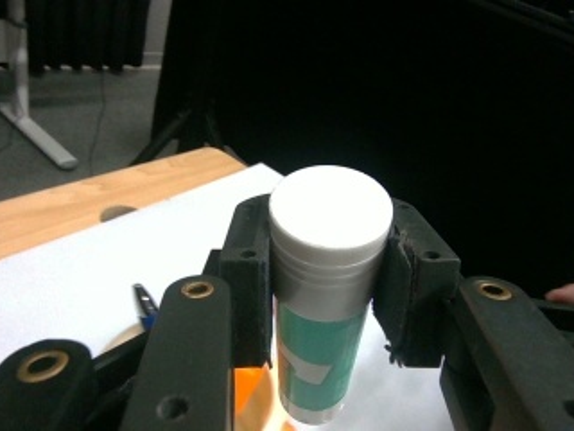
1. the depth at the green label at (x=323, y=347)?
It's roughly 10.6 centimeters from the lens.
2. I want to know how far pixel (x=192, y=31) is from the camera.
The depth is 134.9 centimeters.
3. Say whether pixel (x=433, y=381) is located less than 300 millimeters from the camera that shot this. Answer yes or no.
no
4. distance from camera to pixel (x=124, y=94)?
Maybe 218.0 centimeters.
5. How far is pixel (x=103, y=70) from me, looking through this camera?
Estimated at 231.9 centimeters.
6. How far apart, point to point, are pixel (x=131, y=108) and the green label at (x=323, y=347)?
Looks like 222.9 centimeters.
